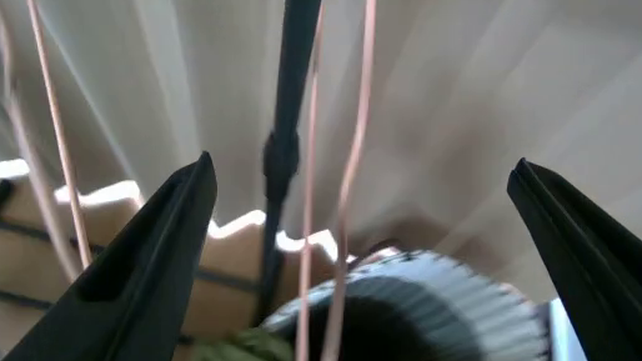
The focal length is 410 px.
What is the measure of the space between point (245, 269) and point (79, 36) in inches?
24.73

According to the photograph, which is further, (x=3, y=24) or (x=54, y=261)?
(x=54, y=261)

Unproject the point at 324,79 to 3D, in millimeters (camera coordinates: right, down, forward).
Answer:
(6, -157, 634)

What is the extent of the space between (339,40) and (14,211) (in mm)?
941

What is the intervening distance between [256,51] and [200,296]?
0.654 meters

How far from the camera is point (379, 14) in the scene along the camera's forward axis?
523mm

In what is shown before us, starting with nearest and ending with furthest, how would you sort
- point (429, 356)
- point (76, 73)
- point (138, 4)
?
point (138, 4) < point (76, 73) < point (429, 356)

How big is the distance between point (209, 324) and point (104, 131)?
1.646ft

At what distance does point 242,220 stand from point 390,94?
1.948ft

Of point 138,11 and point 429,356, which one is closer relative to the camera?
point 138,11

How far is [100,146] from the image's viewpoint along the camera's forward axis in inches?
36.01

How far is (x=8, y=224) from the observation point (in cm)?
99.9

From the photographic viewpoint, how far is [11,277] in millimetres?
952

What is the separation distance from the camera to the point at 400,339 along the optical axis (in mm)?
969

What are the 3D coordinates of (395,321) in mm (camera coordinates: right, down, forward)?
(180, 342, 964)

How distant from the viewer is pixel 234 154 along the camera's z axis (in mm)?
884

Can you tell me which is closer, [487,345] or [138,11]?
[138,11]

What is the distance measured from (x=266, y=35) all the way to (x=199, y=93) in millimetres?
207

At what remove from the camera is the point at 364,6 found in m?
0.510

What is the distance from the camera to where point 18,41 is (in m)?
0.648

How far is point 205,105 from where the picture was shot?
747mm

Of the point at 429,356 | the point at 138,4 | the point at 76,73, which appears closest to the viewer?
the point at 138,4

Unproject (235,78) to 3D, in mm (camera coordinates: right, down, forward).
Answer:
(-138, -166, 665)
